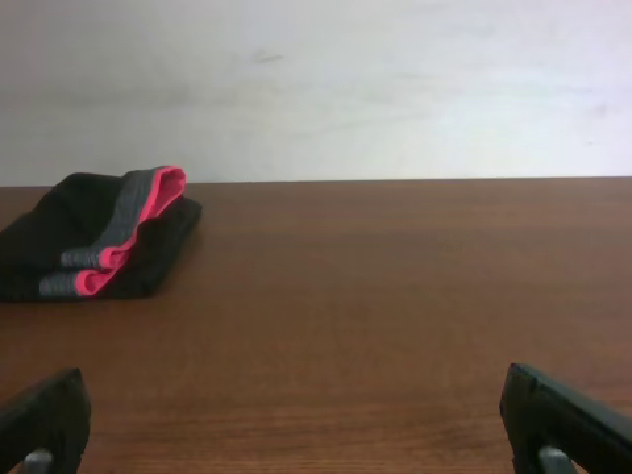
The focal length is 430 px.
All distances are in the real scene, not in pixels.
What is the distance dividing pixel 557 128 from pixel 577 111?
31mm

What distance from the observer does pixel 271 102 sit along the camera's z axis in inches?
22.57

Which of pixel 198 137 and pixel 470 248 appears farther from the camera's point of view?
pixel 198 137

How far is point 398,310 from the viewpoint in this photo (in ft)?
1.246

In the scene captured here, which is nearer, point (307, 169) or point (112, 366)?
point (112, 366)

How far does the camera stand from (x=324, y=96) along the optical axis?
573 millimetres

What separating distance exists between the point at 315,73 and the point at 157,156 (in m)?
0.251

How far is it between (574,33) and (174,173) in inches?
20.54

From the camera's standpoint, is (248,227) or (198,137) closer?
(248,227)

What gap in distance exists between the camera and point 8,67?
536mm

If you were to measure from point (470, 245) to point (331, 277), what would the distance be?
0.165 meters

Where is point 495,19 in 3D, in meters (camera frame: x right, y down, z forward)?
(0.222, -0.269, 0.534)

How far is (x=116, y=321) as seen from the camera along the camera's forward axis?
0.361 metres

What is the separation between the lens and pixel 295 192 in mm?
591

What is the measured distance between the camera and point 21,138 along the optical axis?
583 mm

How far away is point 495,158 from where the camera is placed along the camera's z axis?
626mm

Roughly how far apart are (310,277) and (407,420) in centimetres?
17.4

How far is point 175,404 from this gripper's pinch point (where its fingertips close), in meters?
0.231

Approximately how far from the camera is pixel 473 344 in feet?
1.130

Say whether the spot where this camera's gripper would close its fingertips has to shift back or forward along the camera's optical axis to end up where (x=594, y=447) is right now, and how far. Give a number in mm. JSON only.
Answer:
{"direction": "back", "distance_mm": 26}

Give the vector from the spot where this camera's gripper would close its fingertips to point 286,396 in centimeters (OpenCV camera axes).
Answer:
(-1.6, 7.8, 20.3)

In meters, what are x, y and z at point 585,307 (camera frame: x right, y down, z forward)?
(0.238, 0.062, 0.385)

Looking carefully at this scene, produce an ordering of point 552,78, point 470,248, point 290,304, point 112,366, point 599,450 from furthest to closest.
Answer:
point 552,78 → point 470,248 → point 290,304 → point 112,366 → point 599,450

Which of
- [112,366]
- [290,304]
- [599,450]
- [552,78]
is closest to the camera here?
[599,450]

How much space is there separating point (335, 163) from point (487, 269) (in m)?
0.273

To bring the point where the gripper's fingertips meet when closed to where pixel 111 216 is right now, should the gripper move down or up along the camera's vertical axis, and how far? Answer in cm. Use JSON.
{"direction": "up", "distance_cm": 5.5}

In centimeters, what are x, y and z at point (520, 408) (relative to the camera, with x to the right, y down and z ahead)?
(4.2, 3.6, 8.9)
